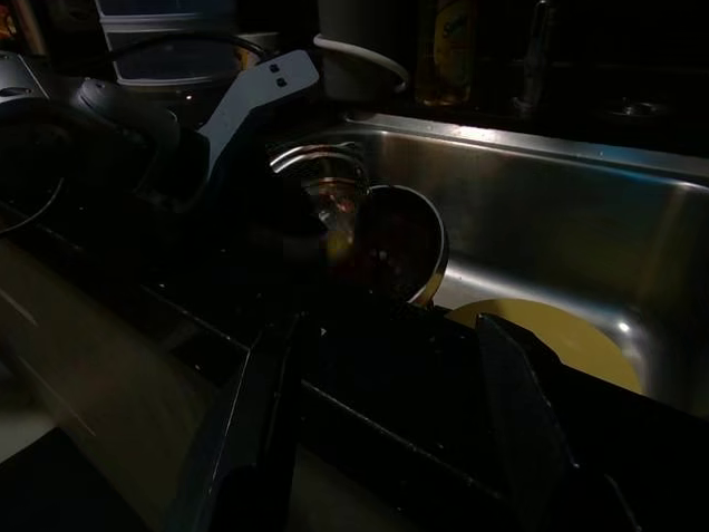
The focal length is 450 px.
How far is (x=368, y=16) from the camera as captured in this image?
56.7cm

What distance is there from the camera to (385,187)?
0.49 m

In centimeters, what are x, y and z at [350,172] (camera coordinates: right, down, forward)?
(-0.3, -8.2, 39.6)

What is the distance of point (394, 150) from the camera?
597mm

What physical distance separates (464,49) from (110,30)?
569 mm

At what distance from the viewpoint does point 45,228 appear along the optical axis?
0.31m

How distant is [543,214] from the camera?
1.687 ft

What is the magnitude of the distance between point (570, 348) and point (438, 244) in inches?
7.20

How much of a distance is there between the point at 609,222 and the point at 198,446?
50.1 cm

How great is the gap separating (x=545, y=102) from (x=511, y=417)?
0.54 metres

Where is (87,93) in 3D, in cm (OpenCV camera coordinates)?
(-14.6, -9.4, 24.4)

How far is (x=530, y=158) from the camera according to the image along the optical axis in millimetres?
500

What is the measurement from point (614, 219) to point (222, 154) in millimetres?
402

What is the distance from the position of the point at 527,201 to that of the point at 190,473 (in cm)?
51.5

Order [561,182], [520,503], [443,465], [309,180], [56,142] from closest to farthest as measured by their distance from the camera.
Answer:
[520,503], [443,465], [56,142], [309,180], [561,182]

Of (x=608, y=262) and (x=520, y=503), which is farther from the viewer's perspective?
(x=608, y=262)

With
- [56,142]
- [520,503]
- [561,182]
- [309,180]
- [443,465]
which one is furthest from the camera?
[561,182]

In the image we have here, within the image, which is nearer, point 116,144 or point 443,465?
point 443,465

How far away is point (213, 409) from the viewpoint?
0.254 ft

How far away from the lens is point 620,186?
1.491ft

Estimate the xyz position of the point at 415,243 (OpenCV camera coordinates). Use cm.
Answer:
(6.1, -2.3, 45.8)

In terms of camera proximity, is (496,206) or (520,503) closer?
(520,503)

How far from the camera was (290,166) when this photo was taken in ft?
1.24
